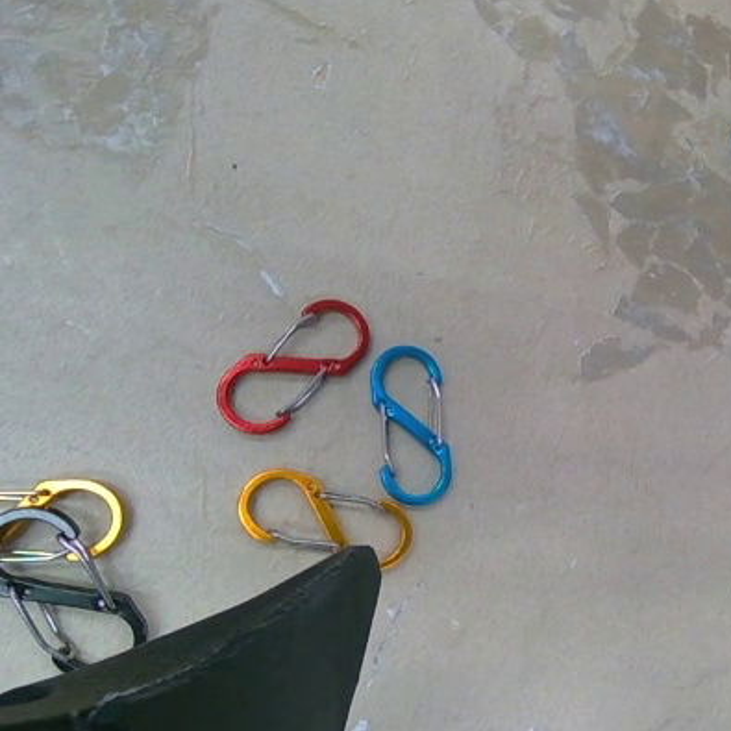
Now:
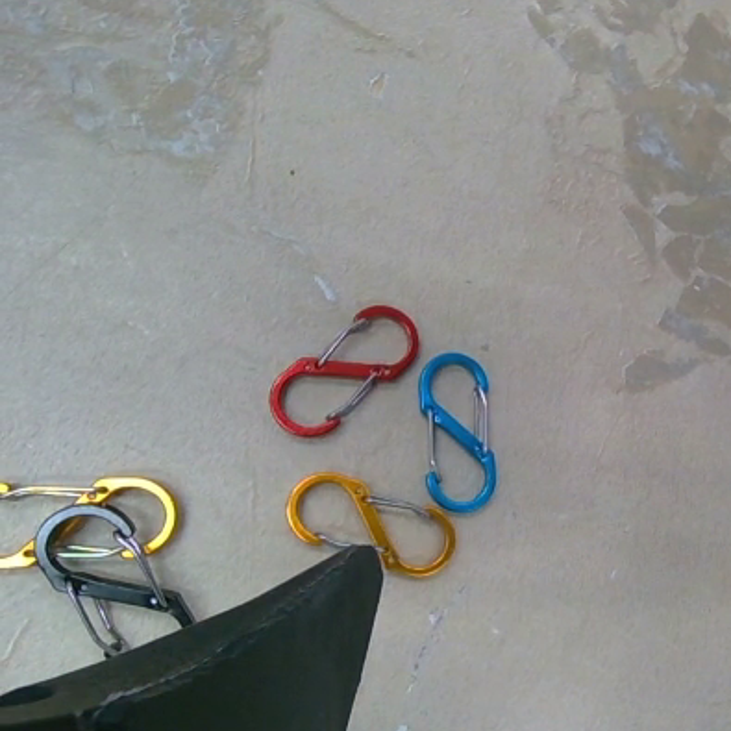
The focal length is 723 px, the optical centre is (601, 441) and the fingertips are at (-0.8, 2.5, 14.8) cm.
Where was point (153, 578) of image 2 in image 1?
[101, 580]
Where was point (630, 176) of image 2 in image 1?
[582, 164]
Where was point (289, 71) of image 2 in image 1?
[228, 62]
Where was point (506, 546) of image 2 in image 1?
[464, 538]
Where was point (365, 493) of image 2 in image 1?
[318, 488]
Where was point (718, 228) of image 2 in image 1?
[673, 215]
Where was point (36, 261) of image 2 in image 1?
out of view
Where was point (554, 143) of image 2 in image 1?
[504, 132]
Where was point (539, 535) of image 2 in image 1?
[497, 526]
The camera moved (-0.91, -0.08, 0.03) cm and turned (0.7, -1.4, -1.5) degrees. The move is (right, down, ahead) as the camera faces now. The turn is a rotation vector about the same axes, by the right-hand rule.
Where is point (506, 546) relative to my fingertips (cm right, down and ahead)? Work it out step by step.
In image 1: (464, 538)
Lens distortion: small
Without the rotation = (464, 538) rotated by (-0.7, 1.4, 1.5) degrees = (479, 543)
Parallax in x = 479 - 506 = -27 px
Pixels from centre = 479 - 601 = -122 px
Depth = (focal length * move right - pixels from centre * move ahead) / parallax = (723 * (-0.91) - (-122) * 0.03) / (-27) = (-657.93 - (-3.66)) / (-27) = -654.27 / (-27) = 24.2 cm
Right of the camera = (x - centre x) * depth / focal length = (506 - 601) * 24.2 / 723 = -3.2 cm
Down from the camera = (y - centre y) * depth / focal length = (546 - 441) * 24.2 / 723 = 3.5 cm
Offset = (right, down, depth) - fingertips = (-3.2, 3.5, 24.2) - (-0.8, 2.5, 14.8) = (-2.4, 1.0, 9.4) cm
Is that point where the fingertips would close? no
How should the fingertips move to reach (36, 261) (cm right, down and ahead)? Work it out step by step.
In image 1: out of view, so can't triangulate
Estimated depth: about 19.5 cm
Right of the camera: about -15.5 cm
Down from the camera: about -4.9 cm
Offset = (right, down, depth) - fingertips = (-15.5, -4.9, 19.5) - (-0.8, 2.5, 14.8) = (-14.7, -7.4, 4.7) cm
Is that point where the fingertips would close? no
